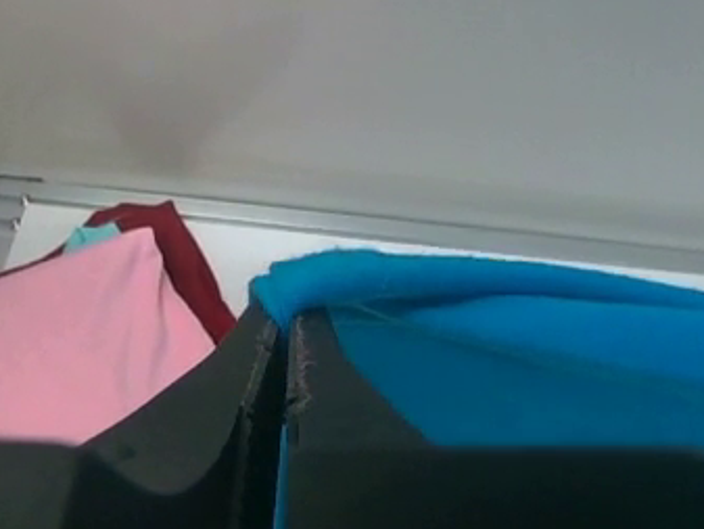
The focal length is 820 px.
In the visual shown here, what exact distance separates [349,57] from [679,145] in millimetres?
309

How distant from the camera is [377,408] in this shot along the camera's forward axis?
0.090 m

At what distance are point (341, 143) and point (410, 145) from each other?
0.063 meters

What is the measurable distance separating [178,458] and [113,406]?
0.534 metres

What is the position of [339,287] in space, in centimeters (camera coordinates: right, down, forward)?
(-0.2, 0.4, 13.4)

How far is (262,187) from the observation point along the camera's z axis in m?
0.798

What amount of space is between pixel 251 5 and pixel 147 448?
0.583 meters

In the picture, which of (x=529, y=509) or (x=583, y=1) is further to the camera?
(x=583, y=1)

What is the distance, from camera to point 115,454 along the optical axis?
0.075 metres

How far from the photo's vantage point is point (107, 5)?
618mm

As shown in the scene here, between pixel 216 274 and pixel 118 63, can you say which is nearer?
pixel 118 63

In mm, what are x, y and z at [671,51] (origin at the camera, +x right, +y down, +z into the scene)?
(252, -168, 643)

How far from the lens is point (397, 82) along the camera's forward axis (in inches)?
26.70

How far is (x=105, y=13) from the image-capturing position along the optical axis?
0.624 m

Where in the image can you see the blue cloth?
(656,362)

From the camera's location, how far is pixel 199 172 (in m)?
0.783

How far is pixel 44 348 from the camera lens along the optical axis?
590 millimetres

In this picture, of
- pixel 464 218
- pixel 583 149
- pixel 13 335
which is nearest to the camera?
pixel 13 335
